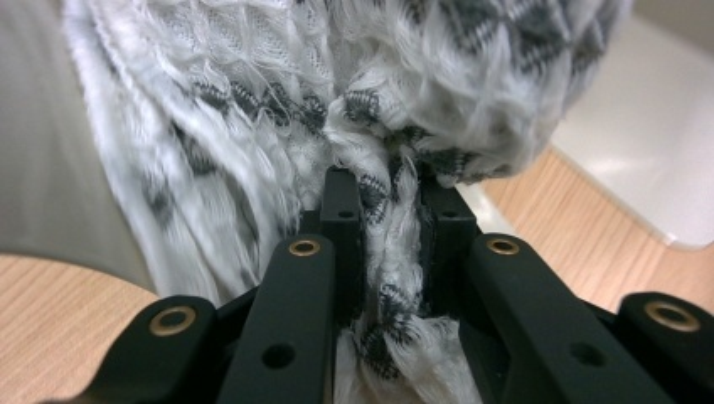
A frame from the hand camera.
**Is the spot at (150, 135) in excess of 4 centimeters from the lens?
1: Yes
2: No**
1

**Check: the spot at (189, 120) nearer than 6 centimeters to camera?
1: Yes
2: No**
2

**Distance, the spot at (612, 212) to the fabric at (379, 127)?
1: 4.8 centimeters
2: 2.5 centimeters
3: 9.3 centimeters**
3

